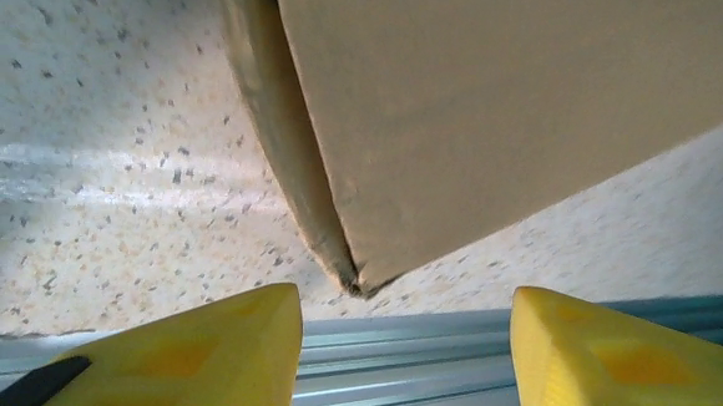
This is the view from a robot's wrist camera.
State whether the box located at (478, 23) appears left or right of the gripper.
right
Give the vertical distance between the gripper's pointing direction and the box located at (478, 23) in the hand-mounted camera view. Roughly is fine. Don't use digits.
three centimetres up
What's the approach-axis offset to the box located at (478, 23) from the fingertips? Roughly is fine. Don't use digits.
nine centimetres
